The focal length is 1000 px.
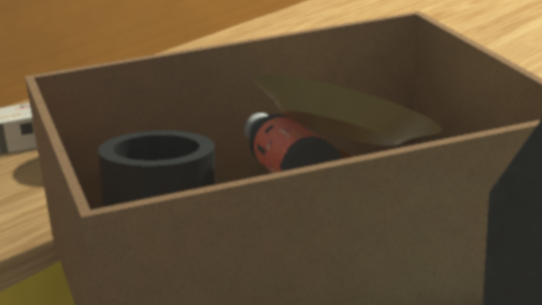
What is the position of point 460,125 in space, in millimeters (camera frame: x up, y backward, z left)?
(26, -972, -182)

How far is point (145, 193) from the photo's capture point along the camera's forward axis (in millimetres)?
831

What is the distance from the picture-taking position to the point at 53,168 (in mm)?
798

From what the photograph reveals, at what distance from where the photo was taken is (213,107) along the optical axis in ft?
3.223

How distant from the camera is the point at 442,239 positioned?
765mm

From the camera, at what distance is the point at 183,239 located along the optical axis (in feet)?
2.256

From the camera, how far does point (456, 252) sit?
2.539 feet

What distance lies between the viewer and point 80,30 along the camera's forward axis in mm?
1379

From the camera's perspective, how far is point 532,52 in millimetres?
1405

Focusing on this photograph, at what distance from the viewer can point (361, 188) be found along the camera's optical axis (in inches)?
28.39
